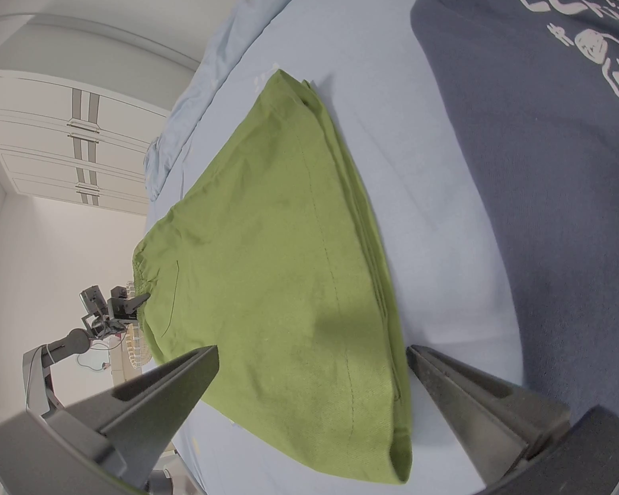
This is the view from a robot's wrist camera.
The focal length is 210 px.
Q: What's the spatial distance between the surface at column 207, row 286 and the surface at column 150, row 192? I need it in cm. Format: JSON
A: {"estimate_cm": 93.7}
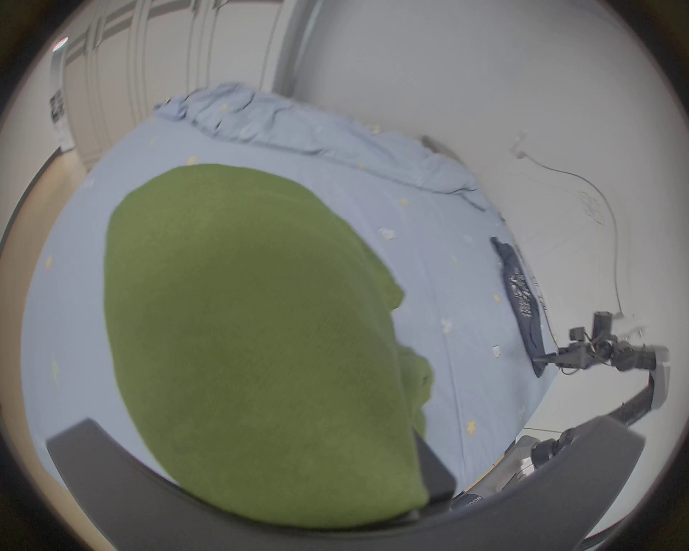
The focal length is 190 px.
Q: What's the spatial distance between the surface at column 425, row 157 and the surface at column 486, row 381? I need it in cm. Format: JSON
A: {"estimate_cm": 89.2}
